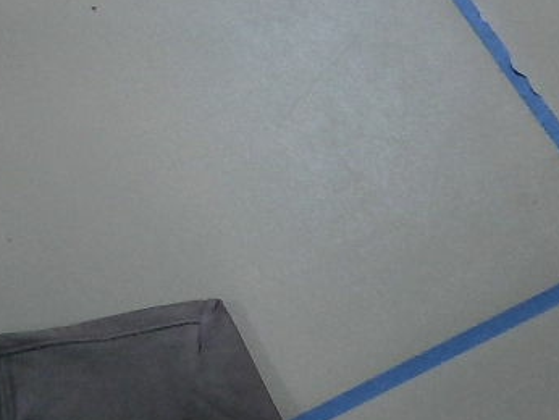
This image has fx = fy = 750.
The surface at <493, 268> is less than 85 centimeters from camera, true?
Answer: Yep
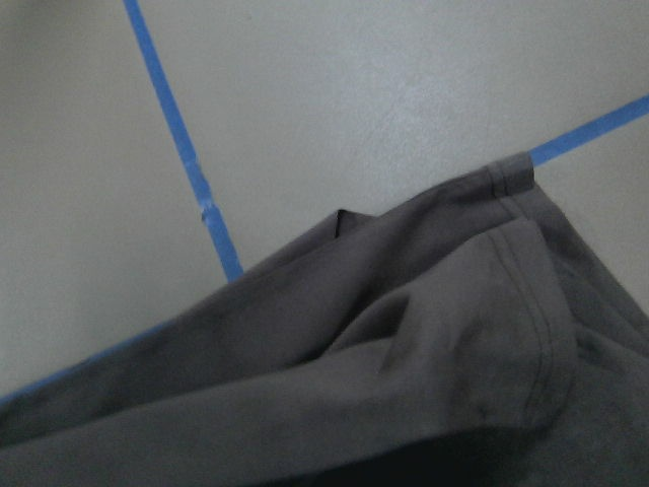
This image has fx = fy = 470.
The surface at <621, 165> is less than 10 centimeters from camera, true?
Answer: Nope
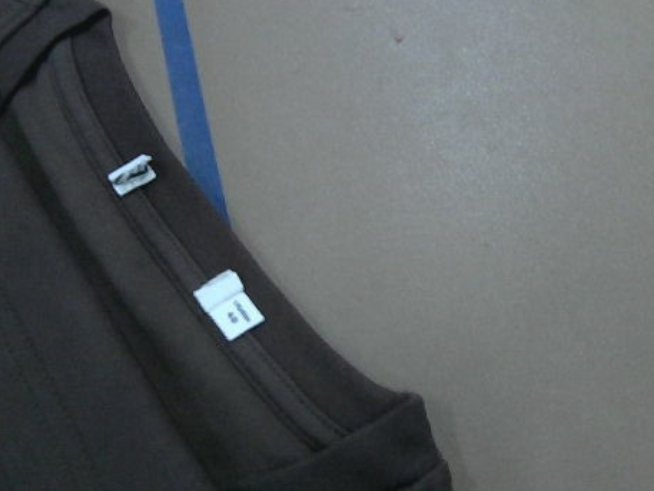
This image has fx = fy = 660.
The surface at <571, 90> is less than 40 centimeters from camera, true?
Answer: Yep
